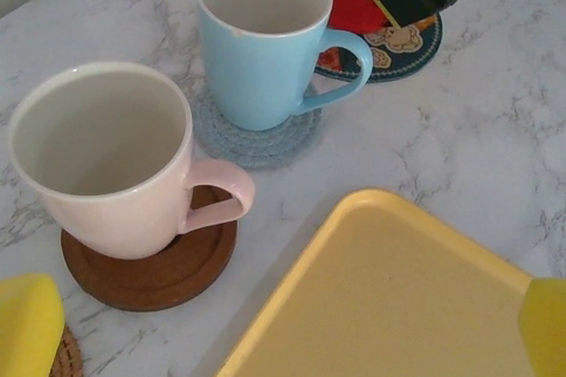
Operator: gripper pushed 86 cm where it points... still short of the patterned coaster at column 405, row 49? (yes/no)
Robot: no
Operator: How far is the patterned coaster at column 405, row 49 laterally from where the fingertips are, in centimeters? Just the number. Count right as positive.
Robot: 10
